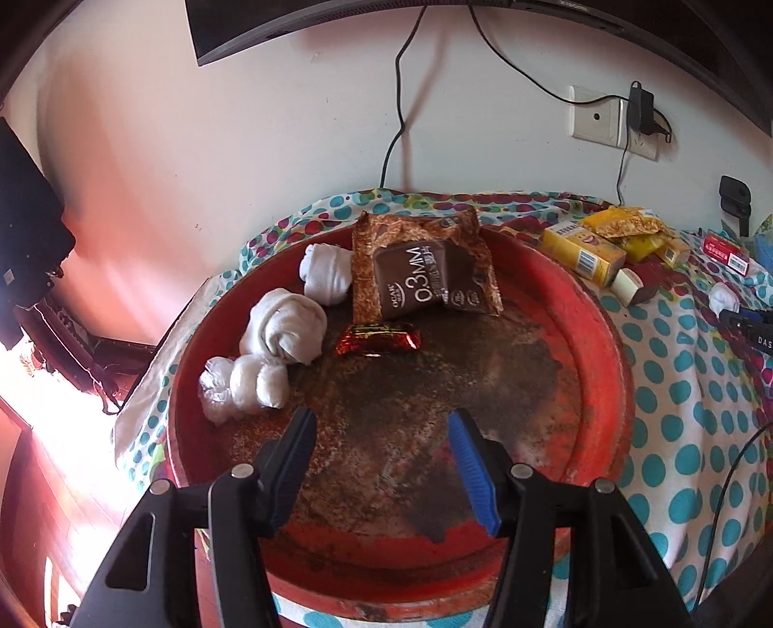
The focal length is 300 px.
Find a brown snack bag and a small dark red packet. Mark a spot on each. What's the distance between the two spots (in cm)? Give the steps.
Brown snack bag: pixel (409, 264), depth ≈ 23.6 cm
Small dark red packet: pixel (371, 338), depth ≈ 21.5 cm
Difference in the image plane ≈ 6.7 cm
Depth difference = 23.6 − 21.5 = 2.1 cm
Total distance = √(difference in the image plane² + depth difference²) = √(6.7² + 2.1²) = 7.0 cm
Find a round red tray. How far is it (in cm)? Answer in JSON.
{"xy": [382, 539], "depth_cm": 13.4}
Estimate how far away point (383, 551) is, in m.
0.13
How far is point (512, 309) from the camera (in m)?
0.24
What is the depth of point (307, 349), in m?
0.20
